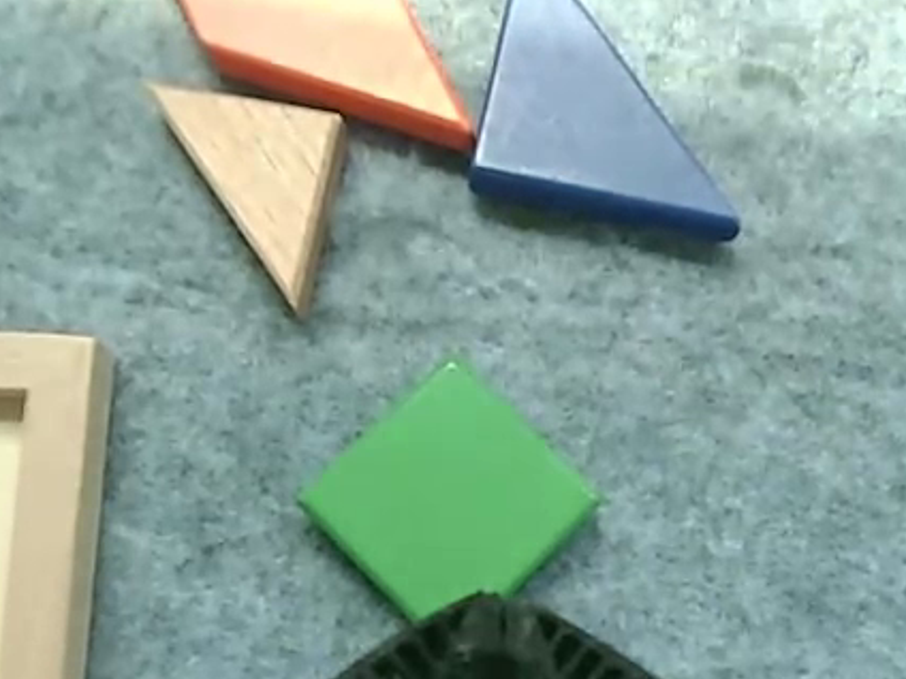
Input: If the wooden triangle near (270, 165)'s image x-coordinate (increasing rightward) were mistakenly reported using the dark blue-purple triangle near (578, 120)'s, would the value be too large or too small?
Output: too large
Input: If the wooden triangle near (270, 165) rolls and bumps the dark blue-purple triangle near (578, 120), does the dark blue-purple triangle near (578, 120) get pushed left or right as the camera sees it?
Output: right
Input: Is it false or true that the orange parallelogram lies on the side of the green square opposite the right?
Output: true
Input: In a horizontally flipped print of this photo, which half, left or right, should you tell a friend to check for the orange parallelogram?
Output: right
